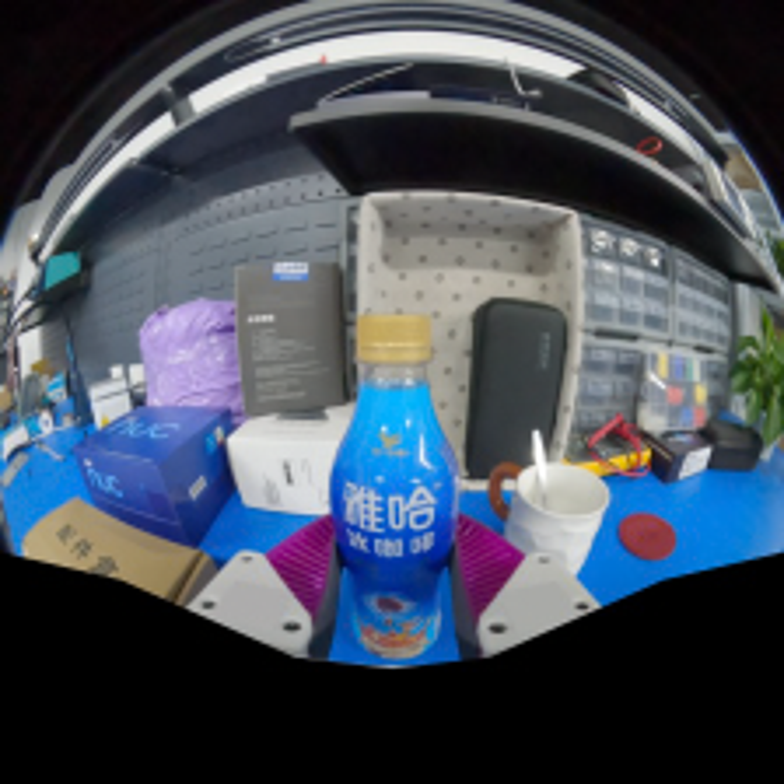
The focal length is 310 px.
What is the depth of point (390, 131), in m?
0.27
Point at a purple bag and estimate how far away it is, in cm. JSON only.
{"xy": [187, 355], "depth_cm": 36.8}
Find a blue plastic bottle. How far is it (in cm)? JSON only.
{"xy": [393, 509], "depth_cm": 9.8}
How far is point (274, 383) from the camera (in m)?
0.37
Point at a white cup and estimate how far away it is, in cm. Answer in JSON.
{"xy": [554, 516], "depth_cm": 17.4}
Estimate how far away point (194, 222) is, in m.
0.56
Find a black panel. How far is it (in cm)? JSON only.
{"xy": [516, 379], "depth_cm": 32.4}
